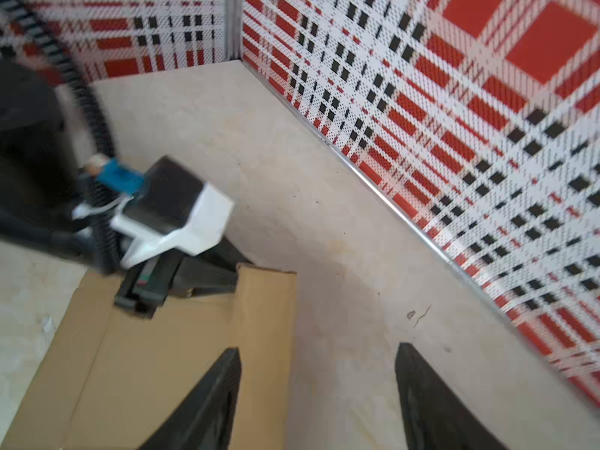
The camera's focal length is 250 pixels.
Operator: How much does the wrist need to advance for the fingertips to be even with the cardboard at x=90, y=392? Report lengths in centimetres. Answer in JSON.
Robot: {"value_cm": 7.0}
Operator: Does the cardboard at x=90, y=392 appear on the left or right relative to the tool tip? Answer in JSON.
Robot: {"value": "left"}
